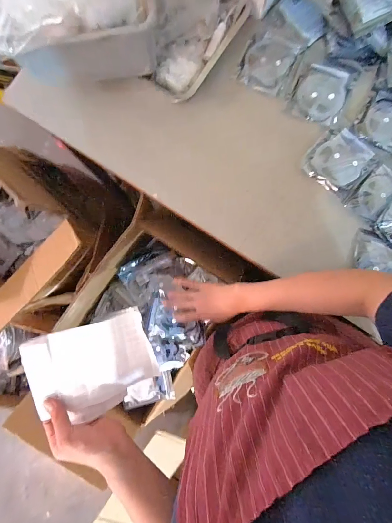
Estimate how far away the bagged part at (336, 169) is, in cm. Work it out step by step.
Edges: (316, 143), (364, 179)
Actual size ≈ 12.7 cm
Size in the image = √((364 − 316)² + (179 − 143)²) = 60 px
Focal length ≈ 260 px
Distance = focal length × actual size / size in the image = 260 × 12.7 / 60 = 55.0 cm
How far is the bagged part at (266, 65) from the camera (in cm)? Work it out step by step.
Edges: (279, 38), (255, 89)
Actual size ≈ 12.6 cm
Size in the image = √((279 − 255)² + (89 − 38)²) = 56 px
Distance = focal length × actual size / size in the image = 260 × 12.6 / 56 = 58.5 cm
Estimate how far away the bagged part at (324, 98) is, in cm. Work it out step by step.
Edges: (329, 65), (310, 121)
Actual size ≈ 12.9 cm
Size in the image = √((329 − 310)² + (121 − 65)²) = 59 px
Distance = focal length × actual size / size in the image = 260 × 12.9 / 59 = 56.8 cm
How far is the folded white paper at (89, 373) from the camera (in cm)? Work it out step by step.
Edges: (30, 390), (153, 351)
Actual size ≈ 20.5 cm
Size in the image = √((153 − 30)² + (390 − 351)²) = 129 px
Distance = focal length × actual size / size in the image = 260 × 20.5 / 129 = 41.3 cm
